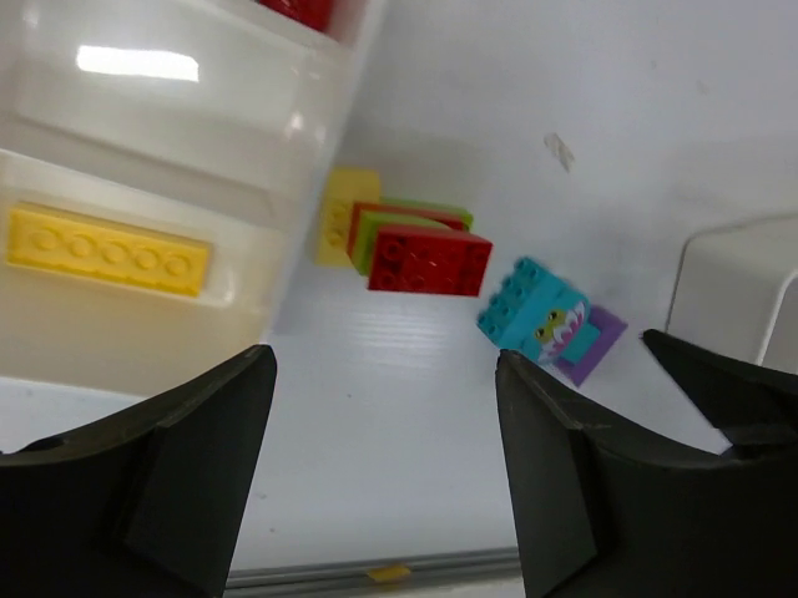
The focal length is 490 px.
Which edge should a side-to-side scan start from, right or left, if the lime green brick at (372, 221) is meant to come ahead of the yellow brick at (54, 239)?
(1) right
(2) left
Answer: 1
To tow the yellow brick at (54, 239) toward the nearer side edge of the picture, do you pull it right?
(1) no
(2) yes
Answer: 1
